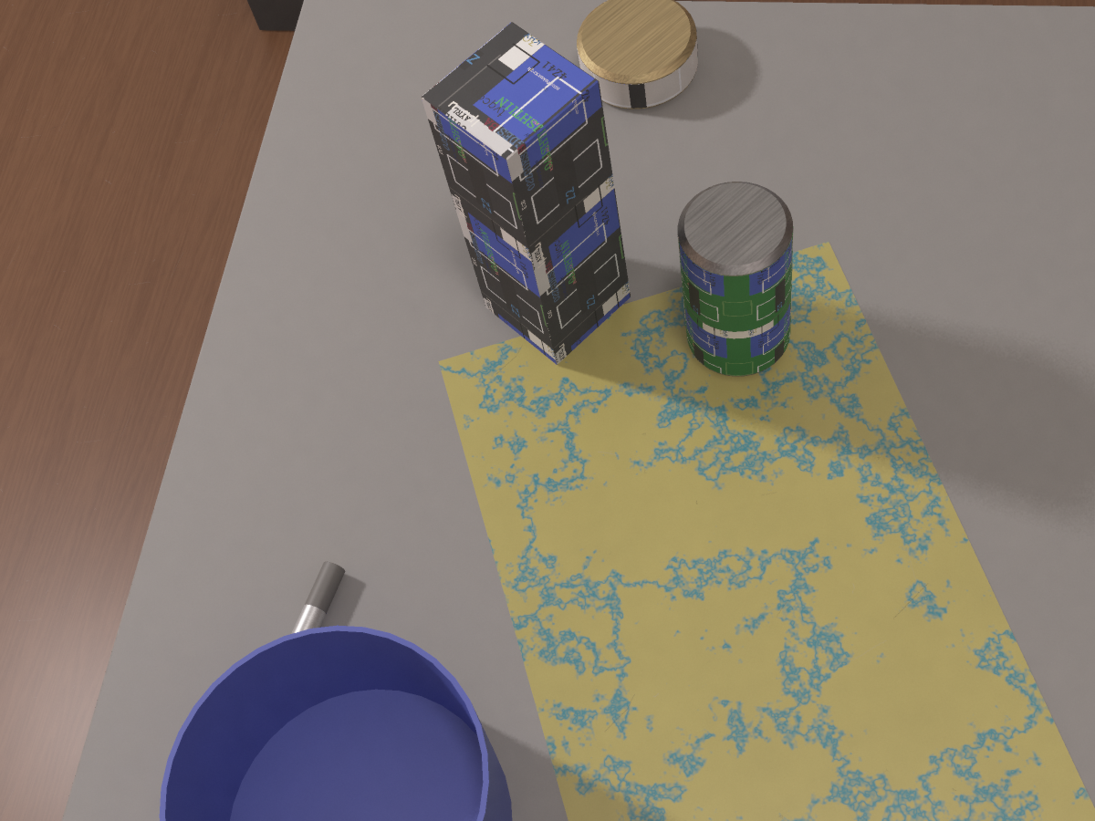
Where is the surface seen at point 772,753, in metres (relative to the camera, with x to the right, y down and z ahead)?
(0.125, 0.190, 0.812)

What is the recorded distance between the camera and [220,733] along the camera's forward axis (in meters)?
0.799

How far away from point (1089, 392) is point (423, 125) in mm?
494

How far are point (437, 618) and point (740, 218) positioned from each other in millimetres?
296

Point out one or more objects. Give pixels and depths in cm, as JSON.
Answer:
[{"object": "box", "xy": [532, 188], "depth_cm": 80.1}, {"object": "can", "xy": [639, 51], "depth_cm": 102.5}]

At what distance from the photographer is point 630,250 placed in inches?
38.87

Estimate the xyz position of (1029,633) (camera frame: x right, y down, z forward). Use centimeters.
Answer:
(27.2, 12.6, 82.6)

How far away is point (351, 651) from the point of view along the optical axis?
0.805 metres

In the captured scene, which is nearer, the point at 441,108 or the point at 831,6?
the point at 441,108

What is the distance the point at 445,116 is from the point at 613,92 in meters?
0.271

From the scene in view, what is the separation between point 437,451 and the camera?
3.059ft

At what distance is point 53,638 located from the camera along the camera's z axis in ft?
6.220

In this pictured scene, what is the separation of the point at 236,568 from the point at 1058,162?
59.9 cm

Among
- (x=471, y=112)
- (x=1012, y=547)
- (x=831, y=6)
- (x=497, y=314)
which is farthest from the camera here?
(x=831, y=6)

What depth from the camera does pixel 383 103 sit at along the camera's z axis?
107.9cm

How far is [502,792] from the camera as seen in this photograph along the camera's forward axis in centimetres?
78.1

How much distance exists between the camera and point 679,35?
1.027 metres

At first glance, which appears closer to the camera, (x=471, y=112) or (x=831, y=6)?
(x=471, y=112)
